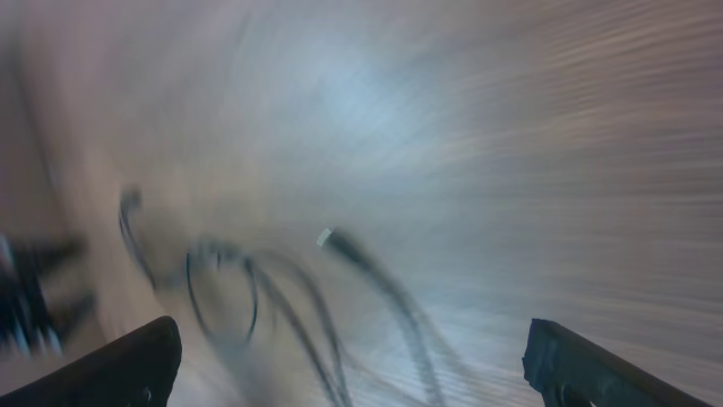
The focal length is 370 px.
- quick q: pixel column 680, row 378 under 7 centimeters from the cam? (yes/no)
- No
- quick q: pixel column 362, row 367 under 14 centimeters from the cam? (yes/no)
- No
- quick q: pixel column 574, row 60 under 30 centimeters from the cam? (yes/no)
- Yes
